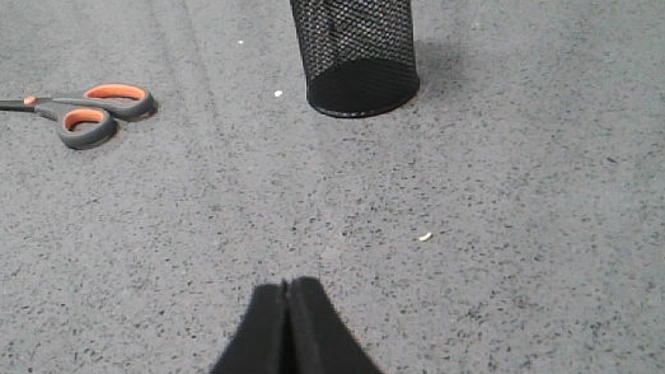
how far do I still have to push forward to be even with the scissors @ (x=95, y=107)
Give it in centimeters. A rough figure will do.
=> Roughly 38 centimeters.
I'm aiming for the scissors @ (x=95, y=107): left or right from here?
=> From what I can see, left.
